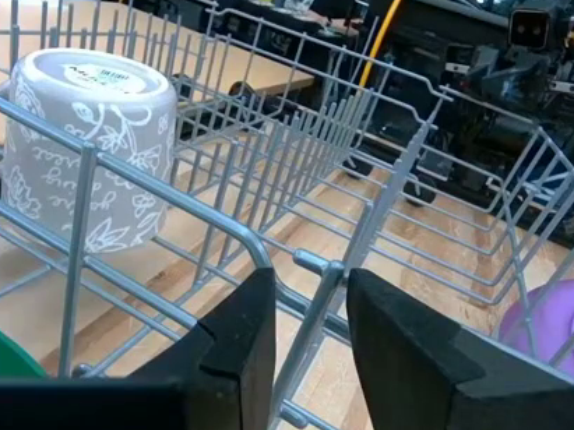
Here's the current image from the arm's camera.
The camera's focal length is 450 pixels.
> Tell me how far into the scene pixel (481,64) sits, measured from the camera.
about 55.0 centimeters
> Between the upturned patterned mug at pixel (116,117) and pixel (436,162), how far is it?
about 60.8 centimeters
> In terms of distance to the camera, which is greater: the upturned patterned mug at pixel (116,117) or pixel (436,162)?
pixel (436,162)
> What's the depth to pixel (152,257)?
about 35.5 centimeters
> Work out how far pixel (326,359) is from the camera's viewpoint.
about 31.4 centimeters
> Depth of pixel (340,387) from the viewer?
about 29.4 centimeters
